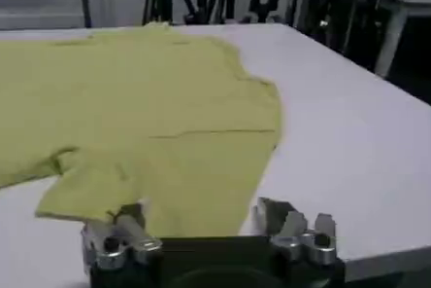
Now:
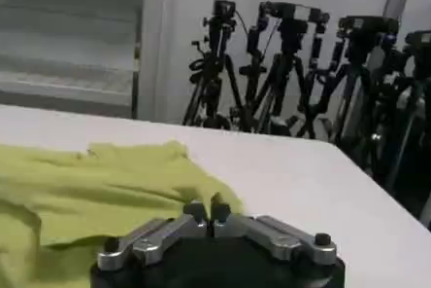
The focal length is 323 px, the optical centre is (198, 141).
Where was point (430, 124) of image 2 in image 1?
[371, 5]
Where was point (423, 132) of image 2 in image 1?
[365, 15]
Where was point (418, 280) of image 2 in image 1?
[361, 101]
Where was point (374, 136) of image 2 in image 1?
[322, 23]
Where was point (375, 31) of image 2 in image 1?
out of view
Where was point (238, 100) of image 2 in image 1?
[190, 6]
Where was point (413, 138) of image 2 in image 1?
[357, 21]
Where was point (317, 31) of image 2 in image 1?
out of view
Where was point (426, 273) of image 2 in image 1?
[366, 96]
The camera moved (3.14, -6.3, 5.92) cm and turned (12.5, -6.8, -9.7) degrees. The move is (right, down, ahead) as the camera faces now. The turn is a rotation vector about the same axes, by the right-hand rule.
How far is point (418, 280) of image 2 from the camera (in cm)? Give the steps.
Same point in image 1: (361, 101)
Lens distortion: small
With the camera's turn undone = (361, 101) rotated by (-12.5, 6.8, 9.7) degrees = (412, 205)
Shift in y = 205 − 280 = -75 px
Pixels from centre = 205 − 141 = 64 px
Depth = (focal length × move down − pixels from centre × move ahead) ÷ shift = (323 × (-6.3) − 64 × 5.92) ÷ (-75) = (-2034.9 − 378.88) ÷ (-75) = -2413.78 ÷ (-75) = 32.2 cm
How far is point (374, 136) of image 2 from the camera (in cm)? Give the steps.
Same point in image 1: (322, 23)
Lens distortion: small
With the camera's turn undone = (322, 23) rotated by (-12.5, 6.8, 9.7) degrees = (374, 119)
Shift in y = 119 − 136 = -17 px
Pixels from centre = 119 − 141 = -22 px
Depth = (focal length × move down − pixels from centre × move ahead) ÷ shift = (323 × (-6.3) − (-22) × 5.92) ÷ (-17) = (-2034.9 − (-130.24)) ÷ (-17) = -1904.66 ÷ (-17) = 112.0 cm
